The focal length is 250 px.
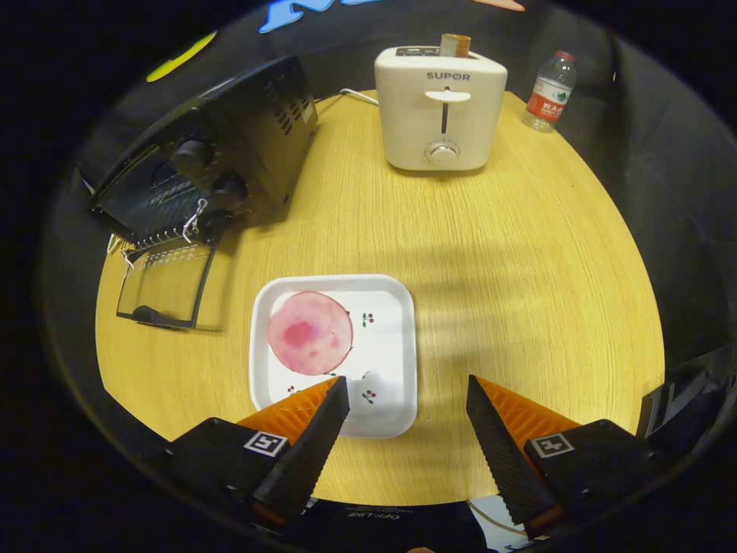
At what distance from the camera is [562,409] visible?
14.0cm

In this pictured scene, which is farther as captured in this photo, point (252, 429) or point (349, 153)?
point (349, 153)

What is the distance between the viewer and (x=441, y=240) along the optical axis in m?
0.233

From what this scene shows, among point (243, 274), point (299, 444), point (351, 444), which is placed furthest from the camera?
point (243, 274)

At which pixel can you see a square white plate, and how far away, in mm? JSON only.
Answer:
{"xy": [393, 369], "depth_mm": 196}

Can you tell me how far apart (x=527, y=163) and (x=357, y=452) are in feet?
1.405

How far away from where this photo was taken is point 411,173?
0.919 feet

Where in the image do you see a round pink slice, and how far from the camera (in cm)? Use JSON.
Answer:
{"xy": [309, 332], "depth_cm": 22.2}

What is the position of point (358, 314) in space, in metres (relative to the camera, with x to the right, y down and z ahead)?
(-0.009, 0.039, 0.222)

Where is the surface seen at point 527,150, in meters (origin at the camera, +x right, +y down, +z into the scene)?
(0.216, -0.216, 0.267)

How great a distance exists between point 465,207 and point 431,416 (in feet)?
0.771

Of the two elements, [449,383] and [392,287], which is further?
[392,287]

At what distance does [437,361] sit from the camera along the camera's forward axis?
190 millimetres

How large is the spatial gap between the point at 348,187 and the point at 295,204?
7.2cm

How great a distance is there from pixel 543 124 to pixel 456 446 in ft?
1.701

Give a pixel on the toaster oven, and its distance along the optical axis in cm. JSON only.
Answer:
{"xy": [224, 166], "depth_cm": 18.6}

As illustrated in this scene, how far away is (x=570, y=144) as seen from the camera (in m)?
0.264

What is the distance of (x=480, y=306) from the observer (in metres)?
0.199

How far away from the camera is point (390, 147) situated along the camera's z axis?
0.817ft

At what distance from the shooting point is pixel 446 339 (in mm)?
196
